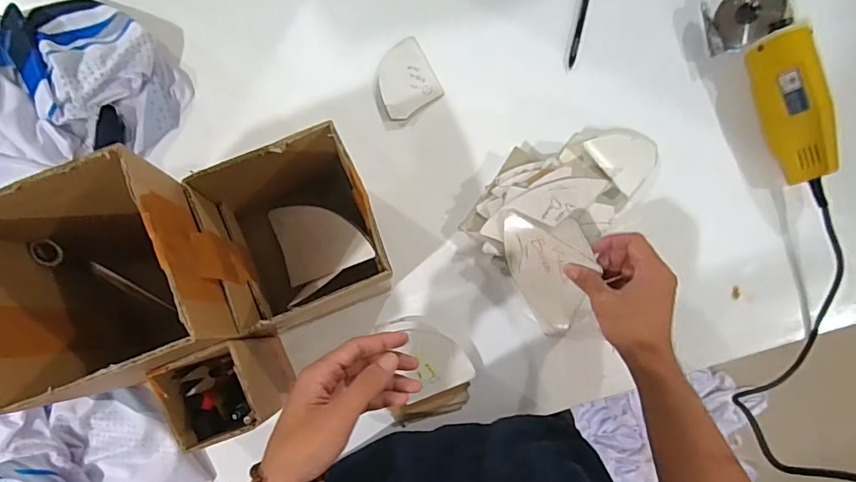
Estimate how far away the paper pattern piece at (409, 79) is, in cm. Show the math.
Edges: (390, 48), (424, 109)
Physical span ≈ 8.6 cm
Span in the image = √((424 − 390)² + (109 − 48)²) = 70 px
Focal length ≈ 480 px
Distance = focal length × physical span / span in the image = 480 × 8.6 / 70 = 59.0 cm
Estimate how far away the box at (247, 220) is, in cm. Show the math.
Edges: (258, 148), (326, 315)
Physical span ≈ 19.0 cm
Span in the image = √((326 − 258)² + (315 − 148)²) = 180 px
Distance = focal length × physical span / span in the image = 480 × 19.0 / 180 = 50.7 cm
